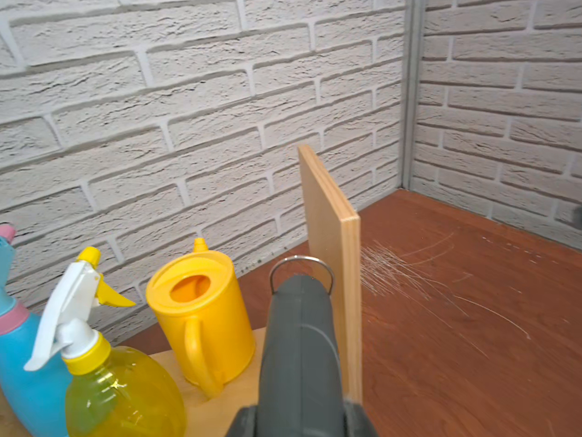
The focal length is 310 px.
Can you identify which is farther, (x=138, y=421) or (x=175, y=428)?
(x=175, y=428)

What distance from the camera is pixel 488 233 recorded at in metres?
0.625

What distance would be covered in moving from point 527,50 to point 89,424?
801 millimetres

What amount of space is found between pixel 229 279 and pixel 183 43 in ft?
1.157

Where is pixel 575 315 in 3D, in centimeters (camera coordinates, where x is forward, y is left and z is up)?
(43.9, -42.6, -13.6)

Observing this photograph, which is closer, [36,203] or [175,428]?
[175,428]

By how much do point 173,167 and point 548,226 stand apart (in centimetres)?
74.2

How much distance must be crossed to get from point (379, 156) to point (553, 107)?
0.353m

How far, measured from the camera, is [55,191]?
45.2cm

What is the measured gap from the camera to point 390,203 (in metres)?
0.776

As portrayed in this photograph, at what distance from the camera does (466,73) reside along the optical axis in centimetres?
66.4

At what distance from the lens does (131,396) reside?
260 mm

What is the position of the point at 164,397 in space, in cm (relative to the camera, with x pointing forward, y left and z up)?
(28.4, 11.8, -15.6)

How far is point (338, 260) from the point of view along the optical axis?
8.47 inches

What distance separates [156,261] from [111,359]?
32.4 cm

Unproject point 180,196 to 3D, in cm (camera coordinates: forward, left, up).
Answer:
(55.4, 19.3, 3.3)

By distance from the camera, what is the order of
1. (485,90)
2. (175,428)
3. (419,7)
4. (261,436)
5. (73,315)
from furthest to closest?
(419,7) → (485,90) → (175,428) → (73,315) → (261,436)

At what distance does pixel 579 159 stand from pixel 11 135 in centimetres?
88.2

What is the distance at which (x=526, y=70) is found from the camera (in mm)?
575

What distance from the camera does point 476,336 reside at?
0.436 m

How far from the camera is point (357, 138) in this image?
74.4 cm

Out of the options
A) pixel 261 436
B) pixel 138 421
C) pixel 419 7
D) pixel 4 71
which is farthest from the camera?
pixel 419 7

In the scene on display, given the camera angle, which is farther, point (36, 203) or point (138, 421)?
point (36, 203)
